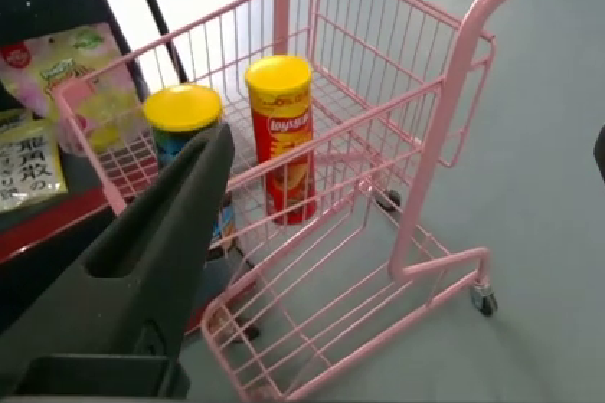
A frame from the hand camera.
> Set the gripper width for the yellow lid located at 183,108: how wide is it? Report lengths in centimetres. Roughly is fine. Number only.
7
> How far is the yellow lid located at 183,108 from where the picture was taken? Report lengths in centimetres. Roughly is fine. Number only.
43
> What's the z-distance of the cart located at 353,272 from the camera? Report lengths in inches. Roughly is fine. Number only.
44
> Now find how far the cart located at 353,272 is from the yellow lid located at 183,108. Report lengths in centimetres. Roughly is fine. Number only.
75
